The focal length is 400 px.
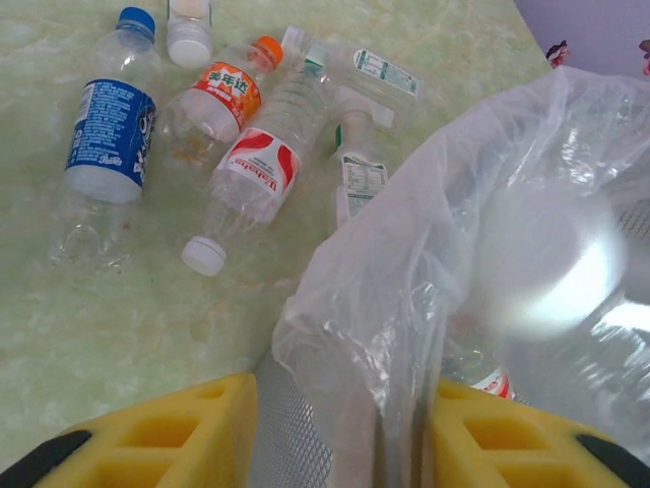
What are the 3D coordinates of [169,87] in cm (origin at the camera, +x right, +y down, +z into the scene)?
(-15.2, -15.2, 38.6)

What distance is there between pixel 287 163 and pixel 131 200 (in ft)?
0.419

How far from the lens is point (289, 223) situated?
38.7cm

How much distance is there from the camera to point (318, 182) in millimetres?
414

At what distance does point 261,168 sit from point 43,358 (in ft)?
0.692

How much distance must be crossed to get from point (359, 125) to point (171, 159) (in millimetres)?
198

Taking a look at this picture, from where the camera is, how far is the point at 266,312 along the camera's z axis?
0.351 meters

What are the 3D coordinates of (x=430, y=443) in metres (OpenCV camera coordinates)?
(0.019, 0.035, 0.070)

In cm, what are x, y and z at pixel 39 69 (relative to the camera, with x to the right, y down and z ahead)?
(-25.0, -15.2, 34.6)

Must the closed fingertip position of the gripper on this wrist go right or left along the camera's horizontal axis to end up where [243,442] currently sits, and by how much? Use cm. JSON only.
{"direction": "left", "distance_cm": 1.8}

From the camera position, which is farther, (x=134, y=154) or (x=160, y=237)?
(x=160, y=237)

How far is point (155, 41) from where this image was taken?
398 mm

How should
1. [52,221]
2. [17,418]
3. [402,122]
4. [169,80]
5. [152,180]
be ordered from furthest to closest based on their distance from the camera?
[402,122] > [169,80] > [152,180] > [52,221] > [17,418]

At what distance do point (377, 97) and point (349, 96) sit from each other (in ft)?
0.122

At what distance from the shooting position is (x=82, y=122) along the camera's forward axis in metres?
0.290

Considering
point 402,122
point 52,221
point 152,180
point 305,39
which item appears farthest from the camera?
point 402,122

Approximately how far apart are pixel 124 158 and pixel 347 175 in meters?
0.180

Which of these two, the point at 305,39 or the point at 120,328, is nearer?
the point at 120,328

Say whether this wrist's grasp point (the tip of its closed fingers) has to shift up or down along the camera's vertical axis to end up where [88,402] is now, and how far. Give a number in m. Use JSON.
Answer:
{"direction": "down", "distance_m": 0.084}

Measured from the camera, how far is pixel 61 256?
0.301m

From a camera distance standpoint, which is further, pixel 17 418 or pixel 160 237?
pixel 160 237

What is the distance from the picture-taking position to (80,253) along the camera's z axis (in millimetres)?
307

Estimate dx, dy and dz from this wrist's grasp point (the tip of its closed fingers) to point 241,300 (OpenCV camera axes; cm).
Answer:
(-7.4, 1.9, 25.1)

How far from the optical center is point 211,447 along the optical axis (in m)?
0.061

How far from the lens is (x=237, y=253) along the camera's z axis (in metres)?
0.358

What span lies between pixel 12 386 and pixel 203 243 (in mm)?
160

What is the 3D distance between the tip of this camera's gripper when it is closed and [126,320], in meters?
0.266
